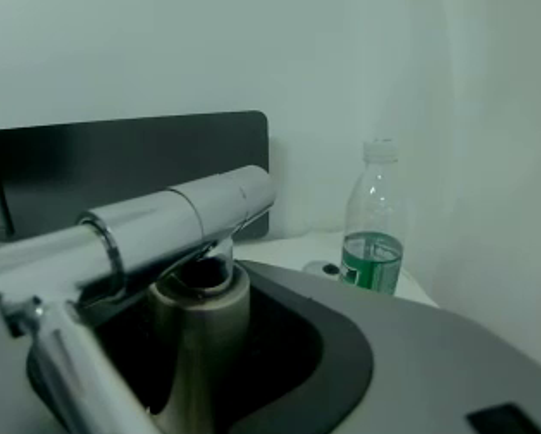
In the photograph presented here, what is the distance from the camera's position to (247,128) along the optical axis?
0.419 meters

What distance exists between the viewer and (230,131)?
41.3 cm

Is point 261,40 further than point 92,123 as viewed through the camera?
Yes

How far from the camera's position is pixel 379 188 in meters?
0.258

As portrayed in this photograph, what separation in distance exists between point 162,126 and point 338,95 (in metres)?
0.350

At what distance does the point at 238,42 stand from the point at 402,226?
1.300 feet

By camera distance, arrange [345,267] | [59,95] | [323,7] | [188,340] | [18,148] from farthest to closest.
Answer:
[323,7] > [59,95] > [18,148] > [345,267] > [188,340]

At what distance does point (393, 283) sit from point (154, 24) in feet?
1.737

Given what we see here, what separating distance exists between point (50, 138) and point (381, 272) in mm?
510

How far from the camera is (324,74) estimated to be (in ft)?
1.532

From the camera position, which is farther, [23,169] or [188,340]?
[23,169]

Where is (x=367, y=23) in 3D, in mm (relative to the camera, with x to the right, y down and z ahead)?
(218, -363, 426)

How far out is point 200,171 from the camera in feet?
1.406

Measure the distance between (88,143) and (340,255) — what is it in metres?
0.477

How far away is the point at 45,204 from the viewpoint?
37.7 cm

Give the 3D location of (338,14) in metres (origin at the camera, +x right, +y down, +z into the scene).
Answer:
(0.161, -0.388, 0.426)

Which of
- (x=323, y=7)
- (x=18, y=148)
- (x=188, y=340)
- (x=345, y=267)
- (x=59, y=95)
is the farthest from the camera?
(x=323, y=7)

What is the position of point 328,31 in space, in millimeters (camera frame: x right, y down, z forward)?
(133, -351, 435)

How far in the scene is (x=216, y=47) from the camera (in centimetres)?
39.4

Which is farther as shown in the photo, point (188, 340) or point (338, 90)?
point (338, 90)

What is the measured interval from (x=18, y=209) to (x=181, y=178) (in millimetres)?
336

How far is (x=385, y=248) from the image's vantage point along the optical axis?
0.879 ft

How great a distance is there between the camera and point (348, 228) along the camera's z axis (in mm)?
286
